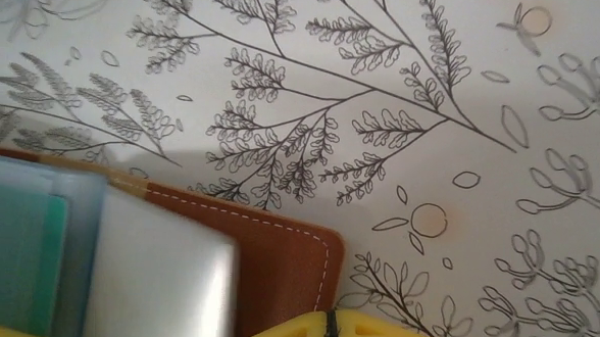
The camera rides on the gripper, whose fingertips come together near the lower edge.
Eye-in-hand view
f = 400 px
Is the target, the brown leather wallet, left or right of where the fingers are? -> Going by the photo, left.
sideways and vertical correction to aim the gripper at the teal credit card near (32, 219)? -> Approximately 8.4 cm left and 1.4 cm up.
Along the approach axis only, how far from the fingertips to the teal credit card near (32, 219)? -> It's 2.7 cm.
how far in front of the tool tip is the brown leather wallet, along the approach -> Still 1.9 cm.
